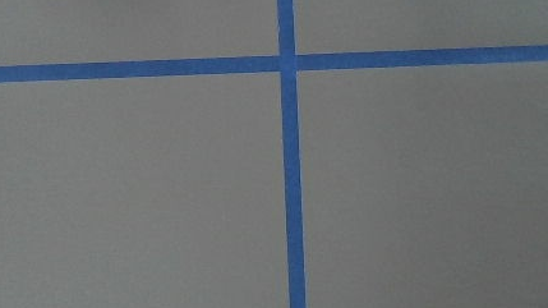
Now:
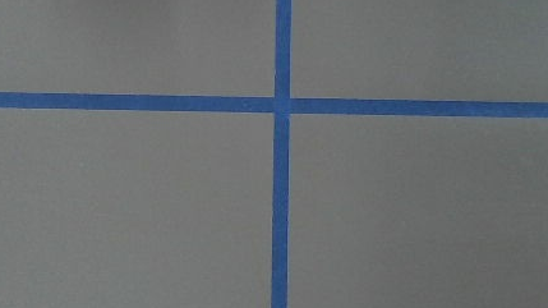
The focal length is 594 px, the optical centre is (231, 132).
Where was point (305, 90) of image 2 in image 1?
[311, 45]
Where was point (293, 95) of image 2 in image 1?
[298, 51]
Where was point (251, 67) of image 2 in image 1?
[253, 25]
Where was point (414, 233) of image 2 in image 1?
[431, 186]
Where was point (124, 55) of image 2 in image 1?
[121, 21]
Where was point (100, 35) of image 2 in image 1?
[95, 1]
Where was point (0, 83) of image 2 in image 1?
out of view
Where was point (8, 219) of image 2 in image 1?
[13, 197]
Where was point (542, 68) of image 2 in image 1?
out of view
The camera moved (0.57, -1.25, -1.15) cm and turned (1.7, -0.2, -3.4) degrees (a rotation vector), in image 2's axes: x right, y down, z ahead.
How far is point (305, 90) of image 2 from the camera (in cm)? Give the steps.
Same point in image 1: (311, 45)
Lens distortion: small
With the camera's turn undone = (311, 45) rotated by (-1.7, 0.2, 3.4) degrees = (317, 68)
Shift in y = 68 − 90 = -22 px
Pixels from centre = 68 − 132 = -64 px
Depth = (focal length × move down − pixels from centre × move ahead) ÷ shift = (594 × (-1.25) − (-64) × (-1.15)) ÷ (-22) = (-742.5 − 73.6) ÷ (-22) = -816.1 ÷ (-22) = 37.1 cm
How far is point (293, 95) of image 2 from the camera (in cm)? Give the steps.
Same point in image 1: (298, 51)
Lens distortion: small
With the camera's turn undone = (298, 51) rotated by (-1.7, 0.2, 3.4) degrees = (304, 73)
Shift in y = 73 − 95 = -22 px
Pixels from centre = 73 − 132 = -59 px
Depth = (focal length × move down − pixels from centre × move ahead) ÷ shift = (594 × (-1.25) − (-59) × (-1.15)) ÷ (-22) = (-742.5 − 67.85) ÷ (-22) = -810.35 ÷ (-22) = 36.8 cm
